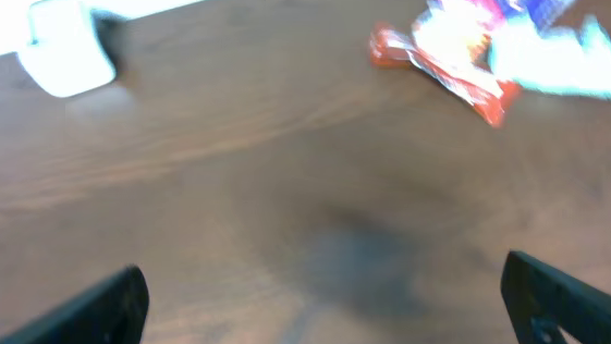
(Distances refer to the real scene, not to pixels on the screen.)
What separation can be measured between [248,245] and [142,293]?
0.779ft

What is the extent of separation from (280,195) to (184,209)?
100mm

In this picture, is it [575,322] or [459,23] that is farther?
[459,23]

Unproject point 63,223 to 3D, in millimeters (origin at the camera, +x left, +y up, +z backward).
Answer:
(254, -54, -377)

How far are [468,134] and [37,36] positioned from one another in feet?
1.797

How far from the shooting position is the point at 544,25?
43.6 cm

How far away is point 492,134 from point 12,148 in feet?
1.883

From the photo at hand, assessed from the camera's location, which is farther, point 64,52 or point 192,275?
point 64,52

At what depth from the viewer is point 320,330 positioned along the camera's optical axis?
0.282m

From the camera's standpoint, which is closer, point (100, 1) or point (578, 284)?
point (578, 284)

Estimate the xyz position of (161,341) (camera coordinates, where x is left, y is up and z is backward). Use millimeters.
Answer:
(118, -139, -296)

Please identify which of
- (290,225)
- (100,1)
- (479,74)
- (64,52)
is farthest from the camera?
(100,1)

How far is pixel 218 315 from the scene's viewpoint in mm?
301

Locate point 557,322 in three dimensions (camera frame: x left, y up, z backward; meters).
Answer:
(-0.054, -0.032, -0.075)

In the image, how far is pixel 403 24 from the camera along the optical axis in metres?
0.478

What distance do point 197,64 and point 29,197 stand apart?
0.257 meters

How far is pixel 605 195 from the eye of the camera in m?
0.306

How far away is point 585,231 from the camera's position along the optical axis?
0.292 m

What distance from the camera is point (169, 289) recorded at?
1.048 feet

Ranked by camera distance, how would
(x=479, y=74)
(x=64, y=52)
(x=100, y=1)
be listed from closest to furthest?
(x=479, y=74) → (x=64, y=52) → (x=100, y=1)

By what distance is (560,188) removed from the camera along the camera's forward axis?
0.315 metres

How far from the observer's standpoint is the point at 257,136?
1.328ft

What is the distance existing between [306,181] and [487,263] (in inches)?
7.03
